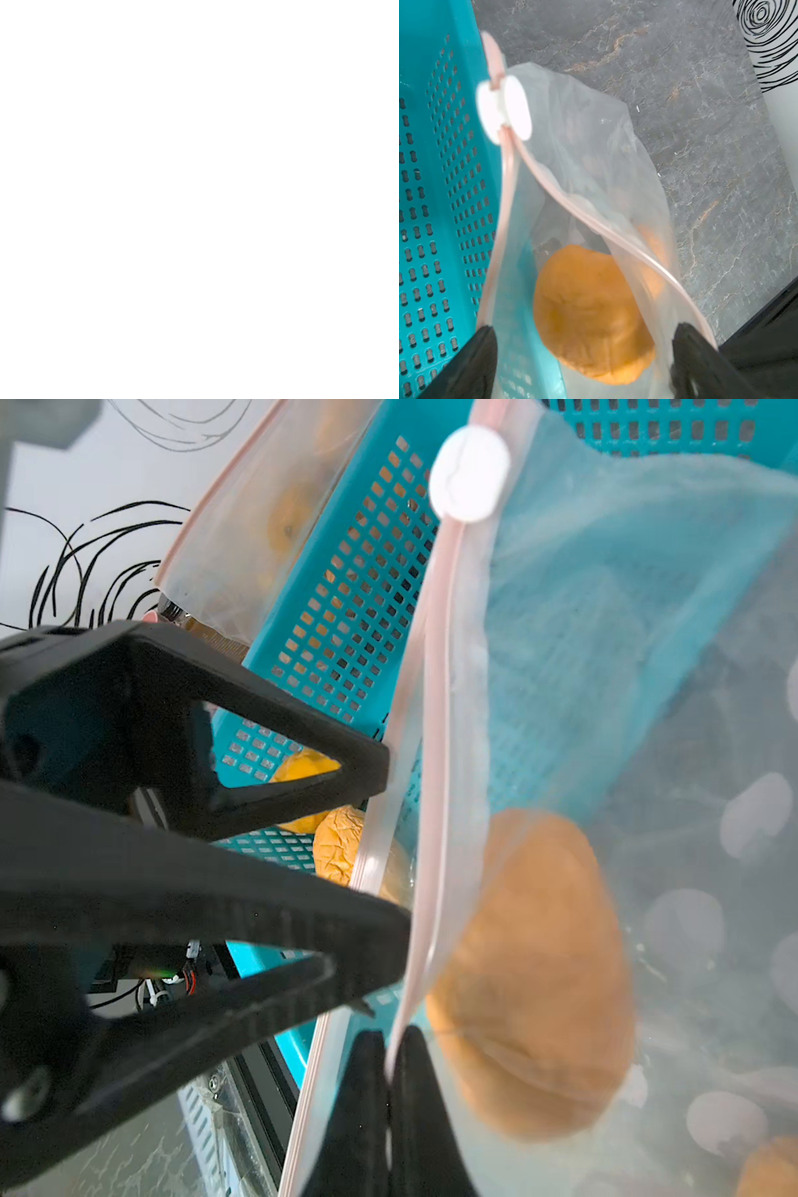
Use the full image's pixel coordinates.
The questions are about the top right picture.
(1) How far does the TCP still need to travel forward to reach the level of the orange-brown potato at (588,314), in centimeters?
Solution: 2.5 cm
